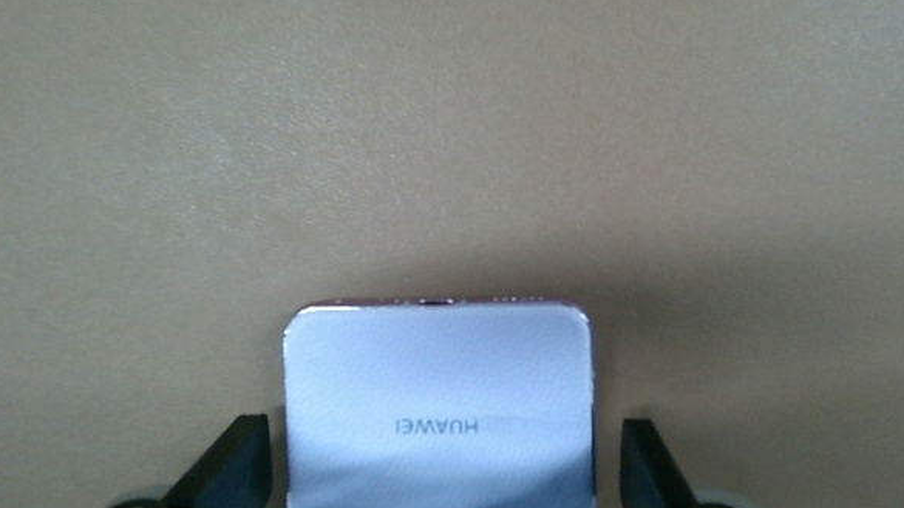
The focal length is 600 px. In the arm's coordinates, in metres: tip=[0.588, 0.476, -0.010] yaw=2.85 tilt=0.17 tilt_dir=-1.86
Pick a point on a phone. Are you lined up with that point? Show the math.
Phone: at (438, 385)
Going straight down, the gripper lands at: (452, 434)
Offset right in the image ~ -0.002 m
Offset up in the image ~ 0.018 m
Image right, in the arm's axes = (cos(yaw), sin(yaw)) = (cos(2.85), sin(2.85)) = (-0.958, 0.287)
Image up, in the arm's axes = (-sin(yaw), cos(yaw)) = (-0.287, -0.958)
Move = offset right * image right + offset up * image up = -0.002 * (-0.958, 0.287) + 0.018 * (-0.287, -0.958) = (-0.003, -0.018) m
Goal = tip + move = (0.588, 0.476) + (-0.003, -0.018) = (0.585, 0.458) m
Length of the move = sqrt((-0.003)**2 + (-0.018)**2) = 0.018 m
Lined up (within 0.02 m)? 0.018 < 0.02, so yes
